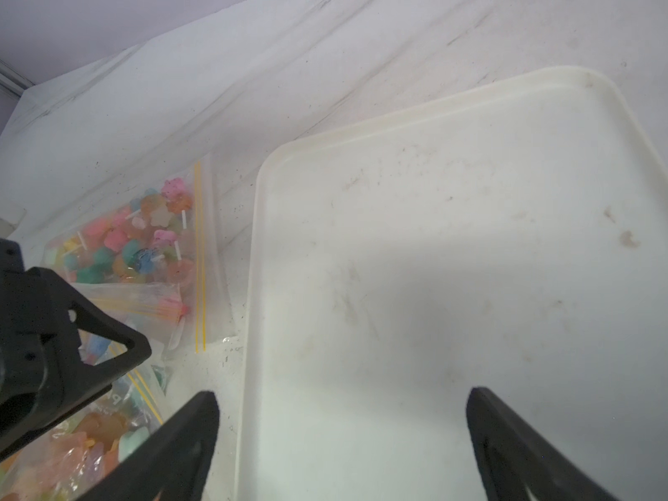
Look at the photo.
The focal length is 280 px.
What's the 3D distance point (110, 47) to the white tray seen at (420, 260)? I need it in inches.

As the crow flies, point (110, 47) to the white tray seen at (420, 260) is 25.0 inches.

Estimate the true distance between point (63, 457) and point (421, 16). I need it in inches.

The estimated distance from point (421, 16) to point (63, 457) is 18.1 inches.

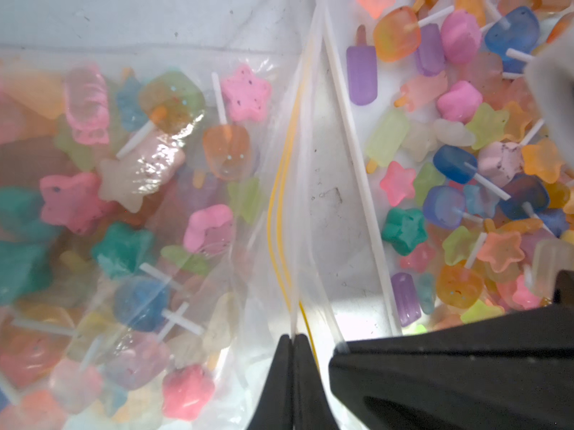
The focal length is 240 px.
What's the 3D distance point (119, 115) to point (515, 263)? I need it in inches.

As the crow flies, point (119, 115) to point (515, 263) is 7.9 inches.

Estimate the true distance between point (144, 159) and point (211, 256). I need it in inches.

The estimated distance from point (211, 256) to point (144, 159) is 1.9 inches.

